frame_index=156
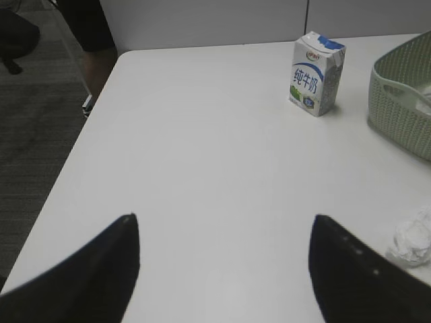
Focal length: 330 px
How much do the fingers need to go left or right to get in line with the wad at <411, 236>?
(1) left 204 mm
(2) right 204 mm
2
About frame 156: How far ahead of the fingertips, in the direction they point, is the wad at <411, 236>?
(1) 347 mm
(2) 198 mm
2
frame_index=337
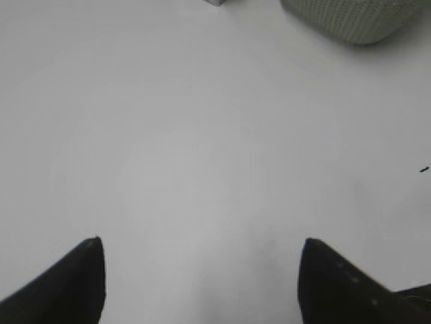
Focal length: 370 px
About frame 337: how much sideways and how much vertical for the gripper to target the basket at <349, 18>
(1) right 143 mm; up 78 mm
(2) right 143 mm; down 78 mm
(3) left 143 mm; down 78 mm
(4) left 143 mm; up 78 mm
1
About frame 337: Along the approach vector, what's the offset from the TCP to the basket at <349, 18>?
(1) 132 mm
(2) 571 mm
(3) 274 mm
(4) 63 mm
3
